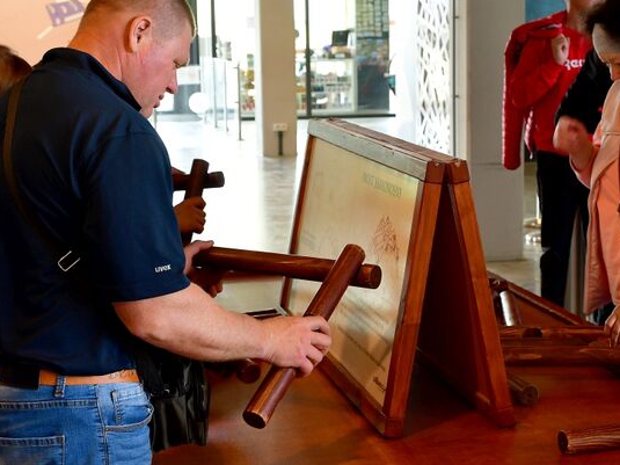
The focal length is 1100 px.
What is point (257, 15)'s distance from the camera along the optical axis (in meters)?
12.9

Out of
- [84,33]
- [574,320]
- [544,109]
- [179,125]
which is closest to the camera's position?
[84,33]

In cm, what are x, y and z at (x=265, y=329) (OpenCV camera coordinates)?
(-6, 14, 155)

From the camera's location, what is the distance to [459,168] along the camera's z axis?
166cm

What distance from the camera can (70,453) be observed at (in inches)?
59.2

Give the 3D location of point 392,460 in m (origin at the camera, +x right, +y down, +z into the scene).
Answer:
(0.12, 0.34, 1.63)

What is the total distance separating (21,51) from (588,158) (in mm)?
2946

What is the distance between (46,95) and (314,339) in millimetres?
498

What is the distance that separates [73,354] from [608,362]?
3.27 ft

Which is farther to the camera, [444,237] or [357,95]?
[357,95]

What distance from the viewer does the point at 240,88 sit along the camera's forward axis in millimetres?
15401

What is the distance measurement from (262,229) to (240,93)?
280 inches

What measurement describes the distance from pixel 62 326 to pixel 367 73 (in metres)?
16.7

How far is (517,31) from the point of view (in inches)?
206

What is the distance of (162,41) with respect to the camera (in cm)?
160

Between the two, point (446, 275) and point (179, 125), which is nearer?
point (446, 275)

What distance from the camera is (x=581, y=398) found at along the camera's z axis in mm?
1876

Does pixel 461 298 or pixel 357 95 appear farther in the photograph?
pixel 357 95

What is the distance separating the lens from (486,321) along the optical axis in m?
1.70

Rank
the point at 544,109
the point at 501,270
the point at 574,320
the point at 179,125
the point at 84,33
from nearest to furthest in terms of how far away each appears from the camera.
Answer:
1. the point at 84,33
2. the point at 574,320
3. the point at 544,109
4. the point at 501,270
5. the point at 179,125

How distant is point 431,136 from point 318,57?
34.7 ft

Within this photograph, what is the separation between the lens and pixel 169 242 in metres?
1.43

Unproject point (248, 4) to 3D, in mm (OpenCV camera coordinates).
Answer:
(-1001, -3727, 18036)
